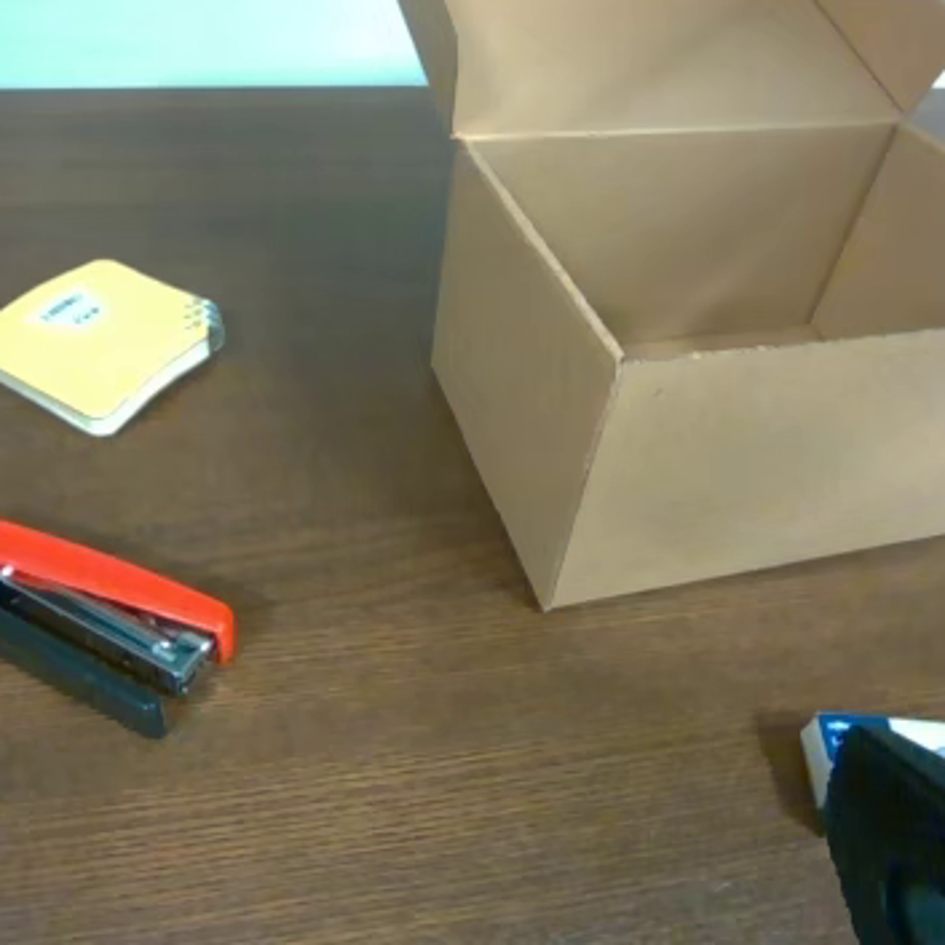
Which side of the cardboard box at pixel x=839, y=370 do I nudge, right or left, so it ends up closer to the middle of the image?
right
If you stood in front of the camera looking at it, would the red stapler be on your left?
no
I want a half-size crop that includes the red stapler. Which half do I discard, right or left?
right
